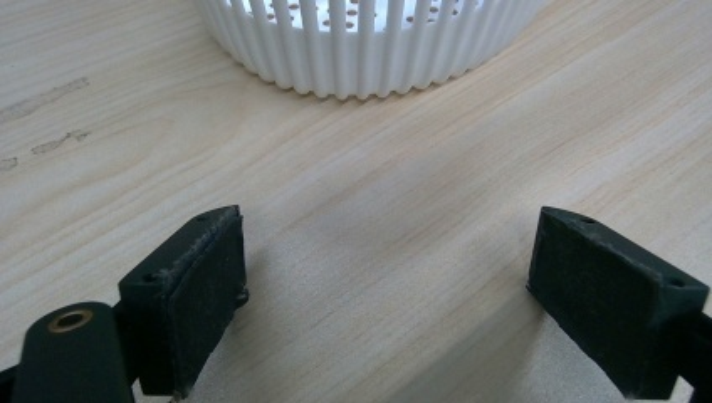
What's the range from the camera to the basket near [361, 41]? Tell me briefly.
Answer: Roughly 4.7 inches from the viewpoint.
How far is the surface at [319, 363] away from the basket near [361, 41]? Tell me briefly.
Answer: Somewhere around 3.9 inches.
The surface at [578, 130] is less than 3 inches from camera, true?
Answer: No
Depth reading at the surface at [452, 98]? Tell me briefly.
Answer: Roughly 5.7 inches.
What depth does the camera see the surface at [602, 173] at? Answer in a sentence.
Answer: The camera is 5.0 inches from the surface at [602, 173].
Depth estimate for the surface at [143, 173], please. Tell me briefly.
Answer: About 5.2 inches.
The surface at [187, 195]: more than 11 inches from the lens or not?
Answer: No
